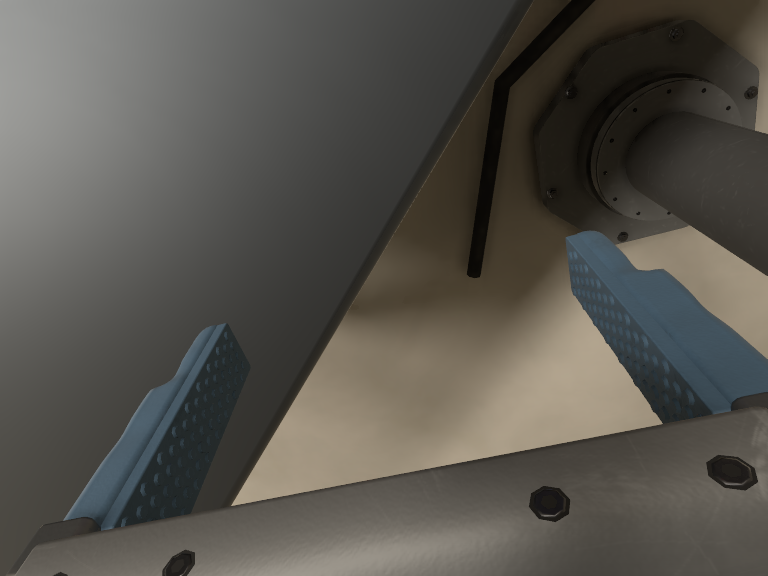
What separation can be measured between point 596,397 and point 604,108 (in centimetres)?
87.3

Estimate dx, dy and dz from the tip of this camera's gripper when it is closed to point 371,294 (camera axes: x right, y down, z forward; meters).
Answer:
(-0.037, 0.011, 1.117)

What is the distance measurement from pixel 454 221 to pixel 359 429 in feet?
2.476

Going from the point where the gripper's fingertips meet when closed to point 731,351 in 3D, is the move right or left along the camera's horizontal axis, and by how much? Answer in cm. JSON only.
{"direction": "right", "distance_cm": 5.9}

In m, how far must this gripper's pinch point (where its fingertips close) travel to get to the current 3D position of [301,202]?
0.131

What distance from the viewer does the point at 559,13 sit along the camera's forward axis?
90.6 centimetres

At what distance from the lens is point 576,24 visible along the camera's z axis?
960mm

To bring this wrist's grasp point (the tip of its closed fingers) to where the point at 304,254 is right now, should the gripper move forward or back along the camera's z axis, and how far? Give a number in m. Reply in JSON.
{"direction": "forward", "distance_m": 0.124}

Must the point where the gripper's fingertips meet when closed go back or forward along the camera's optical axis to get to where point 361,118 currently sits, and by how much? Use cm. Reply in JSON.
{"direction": "forward", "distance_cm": 8.7}

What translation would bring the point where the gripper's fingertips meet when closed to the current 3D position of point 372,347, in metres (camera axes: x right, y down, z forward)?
(-0.037, 0.165, 1.202)

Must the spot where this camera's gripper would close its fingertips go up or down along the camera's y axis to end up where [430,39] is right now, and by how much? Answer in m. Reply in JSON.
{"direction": "up", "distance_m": 0.124}

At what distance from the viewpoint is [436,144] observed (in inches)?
9.76

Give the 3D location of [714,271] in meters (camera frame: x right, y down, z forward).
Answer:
(0.863, -0.043, 1.229)

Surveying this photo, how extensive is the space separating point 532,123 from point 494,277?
15.42 inches

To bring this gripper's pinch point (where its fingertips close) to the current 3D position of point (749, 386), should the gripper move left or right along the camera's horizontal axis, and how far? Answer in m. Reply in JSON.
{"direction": "right", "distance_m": 0.057}

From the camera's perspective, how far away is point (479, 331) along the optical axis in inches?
52.23

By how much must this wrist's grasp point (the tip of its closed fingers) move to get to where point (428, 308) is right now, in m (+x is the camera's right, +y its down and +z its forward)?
(0.118, 0.050, 1.137)

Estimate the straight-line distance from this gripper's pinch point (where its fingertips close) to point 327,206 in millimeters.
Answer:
127

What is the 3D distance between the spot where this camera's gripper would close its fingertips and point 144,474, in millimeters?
83

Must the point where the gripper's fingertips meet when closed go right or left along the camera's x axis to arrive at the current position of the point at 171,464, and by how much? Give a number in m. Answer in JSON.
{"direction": "left", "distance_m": 0.055}
